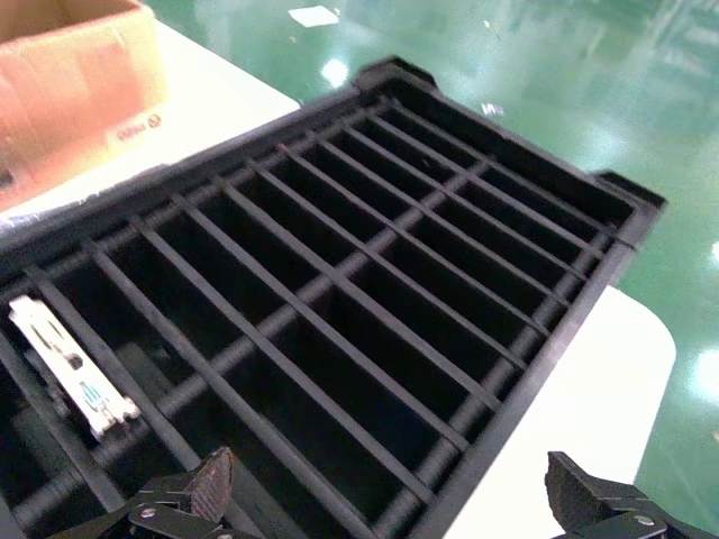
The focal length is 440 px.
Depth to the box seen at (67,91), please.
0.476 m
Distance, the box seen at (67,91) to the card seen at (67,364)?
0.375 m
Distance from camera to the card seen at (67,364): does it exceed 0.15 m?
Yes
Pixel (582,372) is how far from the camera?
0.467 m
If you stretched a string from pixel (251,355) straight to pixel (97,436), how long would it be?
0.098 m
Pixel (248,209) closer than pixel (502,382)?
No
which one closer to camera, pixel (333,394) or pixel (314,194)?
Pixel (333,394)
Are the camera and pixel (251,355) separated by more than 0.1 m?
Yes
